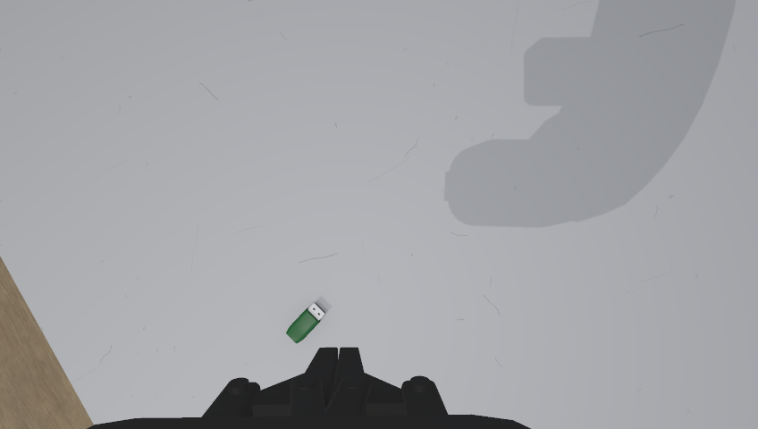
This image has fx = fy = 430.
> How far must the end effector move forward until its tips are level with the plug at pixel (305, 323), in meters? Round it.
0.25 meters
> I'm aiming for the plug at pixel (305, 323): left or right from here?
left
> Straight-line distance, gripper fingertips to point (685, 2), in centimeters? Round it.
42 centimeters
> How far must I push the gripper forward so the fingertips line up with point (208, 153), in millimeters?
298 millimeters
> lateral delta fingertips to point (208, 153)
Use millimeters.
left by 147 millimeters
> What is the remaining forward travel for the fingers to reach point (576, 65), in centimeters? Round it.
26 centimeters
